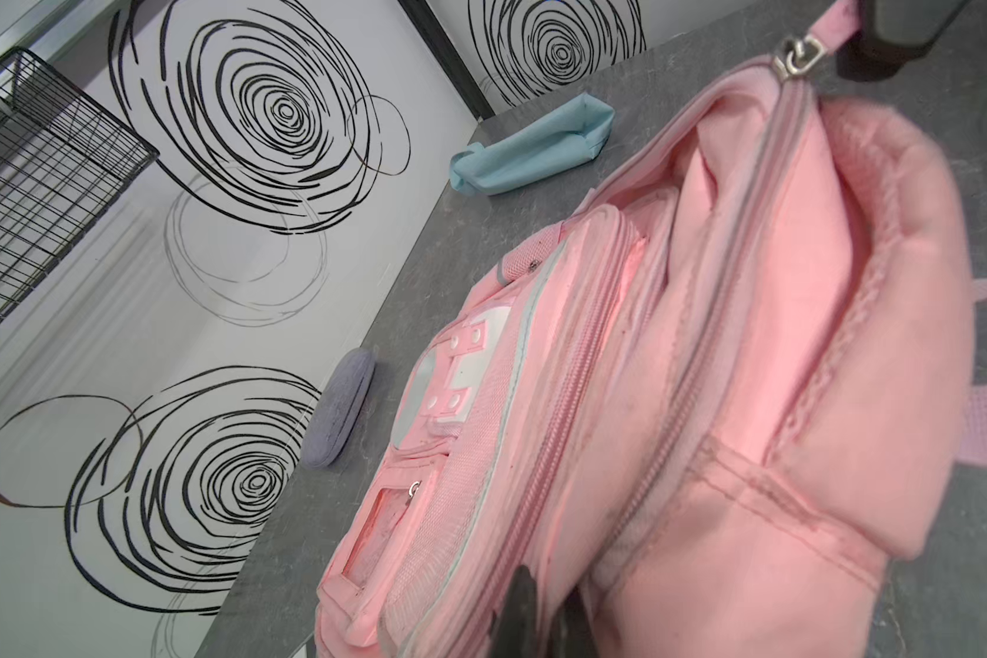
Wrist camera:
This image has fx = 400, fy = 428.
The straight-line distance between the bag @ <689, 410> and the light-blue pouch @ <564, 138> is 52.6 cm.
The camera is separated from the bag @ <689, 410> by 8.4 cm.
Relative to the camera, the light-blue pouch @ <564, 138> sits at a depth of 52.6 cm.
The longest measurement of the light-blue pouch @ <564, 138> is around 26.2 cm.
